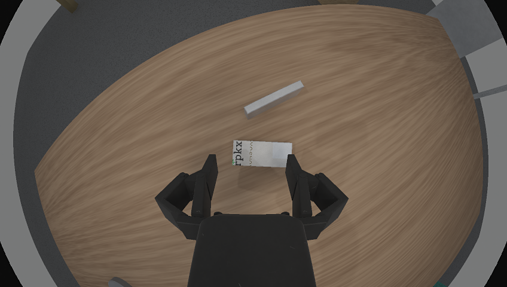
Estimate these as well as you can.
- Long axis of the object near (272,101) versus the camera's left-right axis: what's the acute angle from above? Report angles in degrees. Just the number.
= 28
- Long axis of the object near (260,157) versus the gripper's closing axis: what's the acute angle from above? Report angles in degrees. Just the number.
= 3
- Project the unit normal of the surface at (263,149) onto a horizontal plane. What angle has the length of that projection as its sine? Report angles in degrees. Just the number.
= 0
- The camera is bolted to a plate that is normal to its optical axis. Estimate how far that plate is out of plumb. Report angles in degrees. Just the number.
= 87
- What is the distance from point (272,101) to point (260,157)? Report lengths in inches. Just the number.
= 2.7
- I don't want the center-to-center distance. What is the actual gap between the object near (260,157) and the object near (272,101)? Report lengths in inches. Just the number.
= 1.1
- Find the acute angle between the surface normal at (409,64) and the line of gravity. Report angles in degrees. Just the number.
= 0
